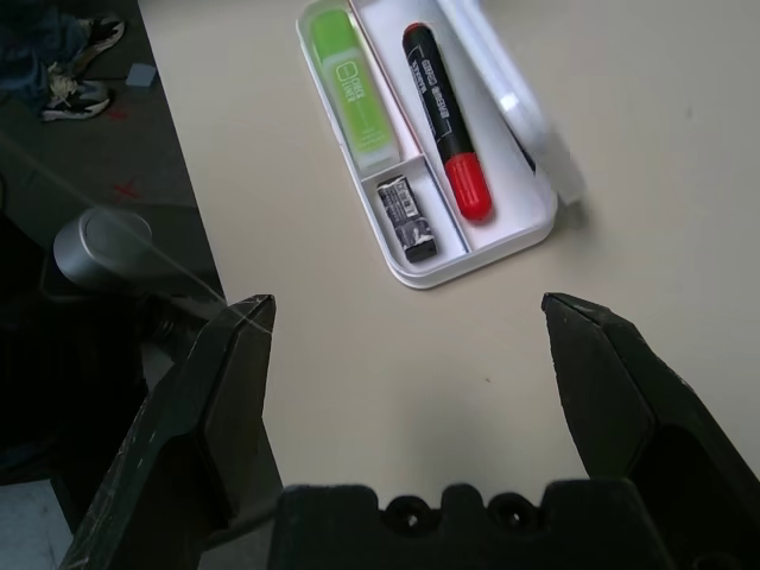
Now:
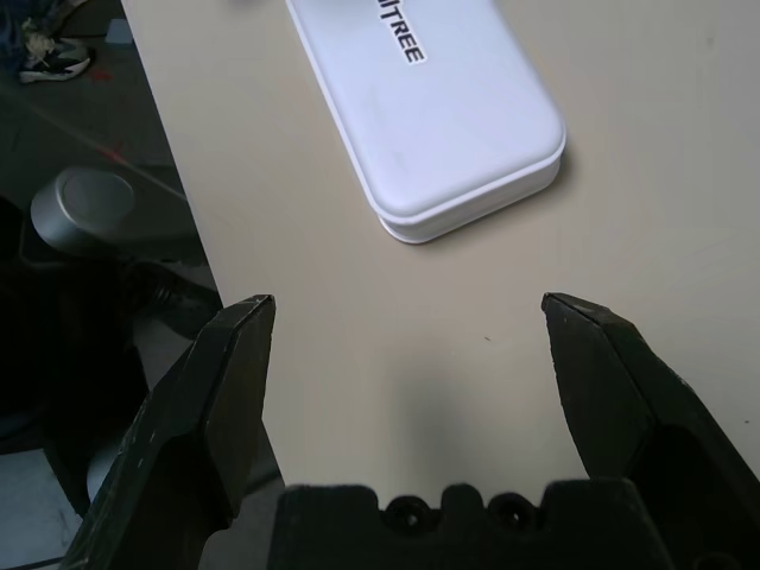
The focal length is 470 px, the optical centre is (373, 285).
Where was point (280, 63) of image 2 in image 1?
[299, 119]
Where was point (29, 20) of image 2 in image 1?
[55, 64]
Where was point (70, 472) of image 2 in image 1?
[75, 503]
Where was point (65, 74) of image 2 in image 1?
[85, 113]
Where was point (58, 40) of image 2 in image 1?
[81, 82]
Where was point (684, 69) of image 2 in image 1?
[667, 134]
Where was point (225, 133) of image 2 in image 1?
[245, 181]
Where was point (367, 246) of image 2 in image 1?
[376, 289]
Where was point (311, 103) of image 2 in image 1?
[326, 156]
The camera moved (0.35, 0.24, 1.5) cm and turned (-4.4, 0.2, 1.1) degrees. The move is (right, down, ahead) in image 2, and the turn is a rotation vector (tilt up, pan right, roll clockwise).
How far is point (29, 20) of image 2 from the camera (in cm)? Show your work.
Match in image 1: (55, 64)
Lens distortion: small
Corrected for the turn = (55, 64) rotated by (4.4, -0.2, -1.1) degrees = (35, 24)
Shift in x = 35 - 29 = 6 px, too small to triangulate
Depth ≈ 117.1 cm
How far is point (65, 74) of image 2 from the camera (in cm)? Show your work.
Match in image 1: (85, 113)
Lens distortion: small
Corrected for the turn = (85, 113) rotated by (4.4, -0.2, -1.1) degrees = (70, 76)
Shift in x = 70 - 65 = 5 px, too small to triangulate
Depth ≈ 119.6 cm
